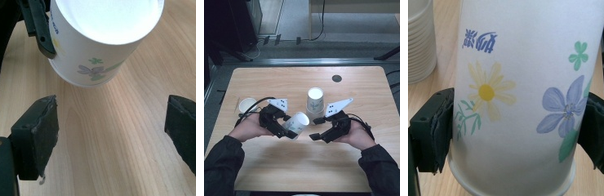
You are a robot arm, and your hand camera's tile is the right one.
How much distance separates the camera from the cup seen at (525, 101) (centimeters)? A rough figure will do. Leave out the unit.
5

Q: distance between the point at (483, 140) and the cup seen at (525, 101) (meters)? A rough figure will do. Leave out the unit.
0.02

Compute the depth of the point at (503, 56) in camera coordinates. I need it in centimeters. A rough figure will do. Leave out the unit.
5

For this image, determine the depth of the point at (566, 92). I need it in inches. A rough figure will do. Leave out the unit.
2

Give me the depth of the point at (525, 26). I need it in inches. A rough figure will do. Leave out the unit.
2

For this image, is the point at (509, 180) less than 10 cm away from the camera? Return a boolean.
true

